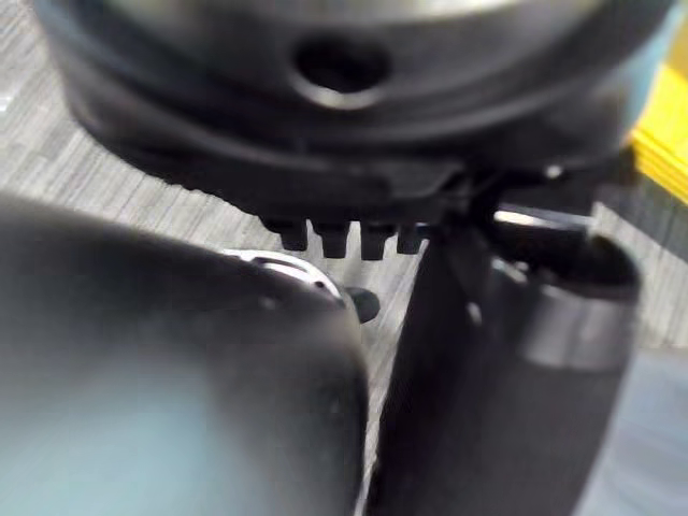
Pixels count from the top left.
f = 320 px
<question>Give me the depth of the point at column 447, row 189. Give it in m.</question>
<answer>0.052 m</answer>
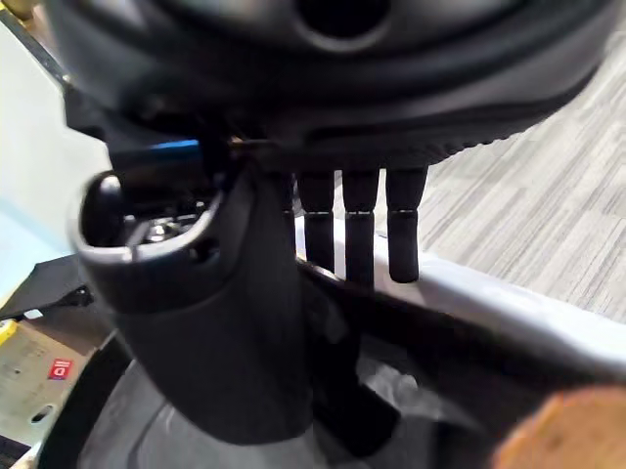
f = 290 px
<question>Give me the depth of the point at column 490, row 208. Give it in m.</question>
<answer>0.874 m</answer>
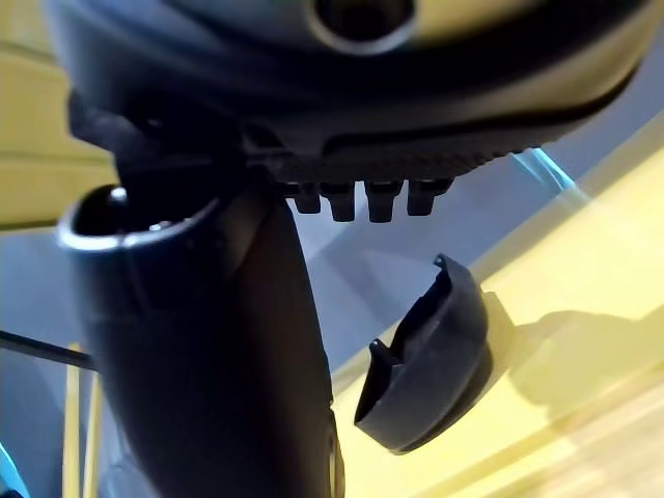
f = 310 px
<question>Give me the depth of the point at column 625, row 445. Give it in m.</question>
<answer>0.111 m</answer>
